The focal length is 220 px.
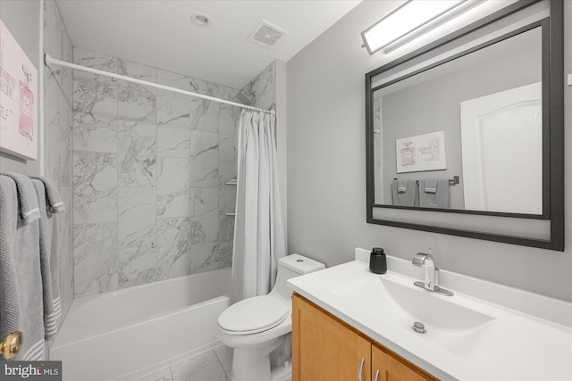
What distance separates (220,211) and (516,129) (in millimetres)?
2387

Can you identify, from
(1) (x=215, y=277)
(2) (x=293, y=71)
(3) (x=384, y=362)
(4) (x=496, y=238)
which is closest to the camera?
(3) (x=384, y=362)

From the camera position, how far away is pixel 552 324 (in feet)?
2.34

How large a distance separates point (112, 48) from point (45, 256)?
1.90 m

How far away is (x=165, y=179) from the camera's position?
222cm

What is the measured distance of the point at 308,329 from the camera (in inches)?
37.7

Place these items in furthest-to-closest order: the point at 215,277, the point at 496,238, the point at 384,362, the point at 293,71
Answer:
the point at 215,277
the point at 293,71
the point at 496,238
the point at 384,362

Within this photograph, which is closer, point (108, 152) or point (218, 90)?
point (108, 152)

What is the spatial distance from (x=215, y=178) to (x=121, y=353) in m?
1.62

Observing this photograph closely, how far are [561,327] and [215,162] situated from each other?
100 inches

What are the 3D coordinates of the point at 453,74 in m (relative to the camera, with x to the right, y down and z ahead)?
(0.73, -0.51, 0.98)

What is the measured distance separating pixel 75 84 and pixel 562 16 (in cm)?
290

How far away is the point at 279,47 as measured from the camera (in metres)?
1.82

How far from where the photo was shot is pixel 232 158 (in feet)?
8.59

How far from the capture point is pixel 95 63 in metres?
1.92

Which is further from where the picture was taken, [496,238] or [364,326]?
[496,238]

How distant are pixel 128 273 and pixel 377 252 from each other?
2175 millimetres

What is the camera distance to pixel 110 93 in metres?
1.98

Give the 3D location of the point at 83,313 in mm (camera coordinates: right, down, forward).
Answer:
(-1589, 968, 1751)

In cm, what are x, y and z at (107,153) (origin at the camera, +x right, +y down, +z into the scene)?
(-158, -32, 197)

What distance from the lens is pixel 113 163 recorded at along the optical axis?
200cm

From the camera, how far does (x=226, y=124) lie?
8.43ft

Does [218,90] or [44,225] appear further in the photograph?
[218,90]
